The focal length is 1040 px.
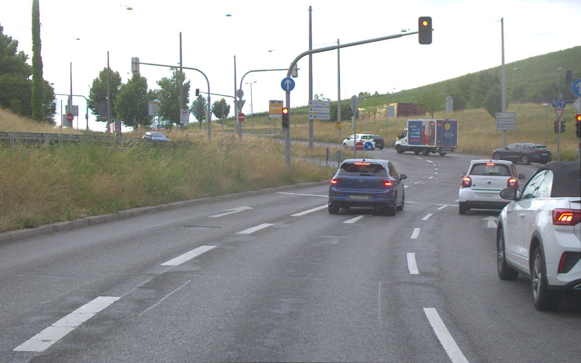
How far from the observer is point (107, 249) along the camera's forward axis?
1586 cm

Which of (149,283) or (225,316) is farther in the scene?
(149,283)

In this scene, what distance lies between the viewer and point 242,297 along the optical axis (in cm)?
1109

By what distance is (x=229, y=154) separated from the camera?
37.1 meters

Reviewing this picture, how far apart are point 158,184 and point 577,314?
16.7 metres

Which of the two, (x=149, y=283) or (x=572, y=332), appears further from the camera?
(x=149, y=283)

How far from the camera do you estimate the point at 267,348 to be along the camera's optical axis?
831 centimetres

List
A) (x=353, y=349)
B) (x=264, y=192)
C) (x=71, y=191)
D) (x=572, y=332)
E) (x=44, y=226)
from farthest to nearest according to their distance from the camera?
(x=264, y=192) → (x=71, y=191) → (x=44, y=226) → (x=572, y=332) → (x=353, y=349)

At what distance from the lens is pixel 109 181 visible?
918 inches

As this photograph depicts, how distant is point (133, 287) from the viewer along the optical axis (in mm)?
11688

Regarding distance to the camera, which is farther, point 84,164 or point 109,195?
point 84,164

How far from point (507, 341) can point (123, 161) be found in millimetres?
19621

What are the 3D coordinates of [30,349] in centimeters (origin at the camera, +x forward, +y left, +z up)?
(799, 199, -132)

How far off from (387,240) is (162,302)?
844 centimetres

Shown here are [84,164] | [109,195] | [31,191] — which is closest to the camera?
[31,191]

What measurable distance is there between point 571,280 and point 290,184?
96.8 feet

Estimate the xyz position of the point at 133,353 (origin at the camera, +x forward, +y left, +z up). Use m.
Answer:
(7.98, 1.19, -1.34)

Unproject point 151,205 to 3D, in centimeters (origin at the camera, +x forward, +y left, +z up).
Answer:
(2514, 332, -68)

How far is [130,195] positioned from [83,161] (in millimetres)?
2763

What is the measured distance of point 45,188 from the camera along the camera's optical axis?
68.2 feet

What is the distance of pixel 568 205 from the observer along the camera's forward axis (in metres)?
10.2

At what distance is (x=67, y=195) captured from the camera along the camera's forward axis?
70.5 feet

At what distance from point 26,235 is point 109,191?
5848 mm
